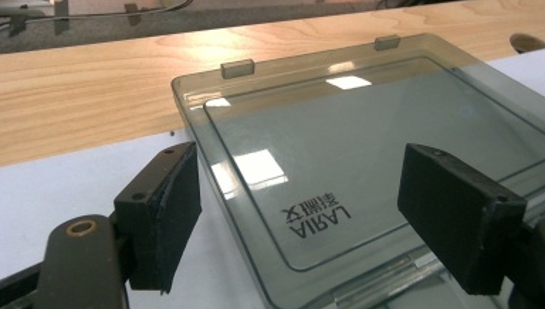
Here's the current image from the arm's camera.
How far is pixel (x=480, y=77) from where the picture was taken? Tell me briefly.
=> 221 millimeters from the camera.
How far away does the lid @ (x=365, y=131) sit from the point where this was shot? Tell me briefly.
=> 178 millimeters.
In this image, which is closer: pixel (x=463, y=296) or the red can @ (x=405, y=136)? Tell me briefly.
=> The camera can't see the red can from here.
